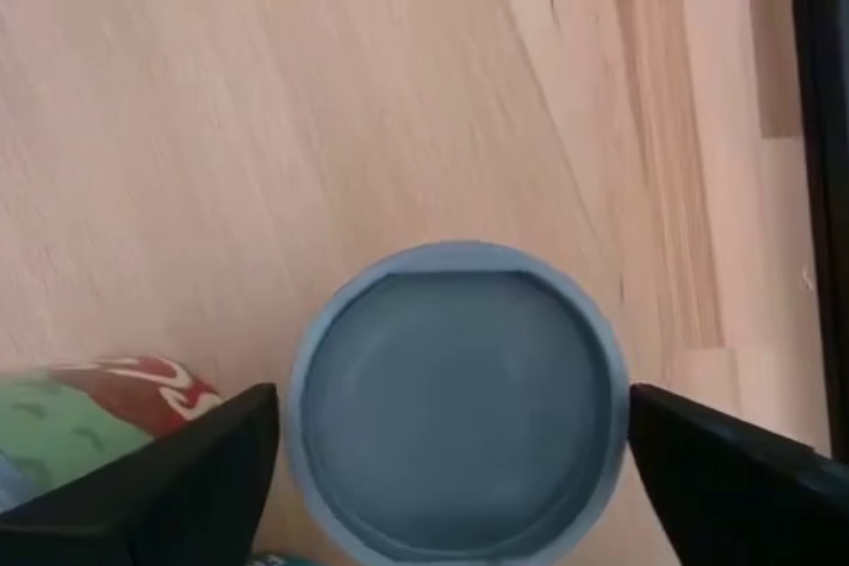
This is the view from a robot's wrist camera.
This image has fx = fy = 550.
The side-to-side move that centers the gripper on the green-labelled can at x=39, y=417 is 7.1 cm to the left.
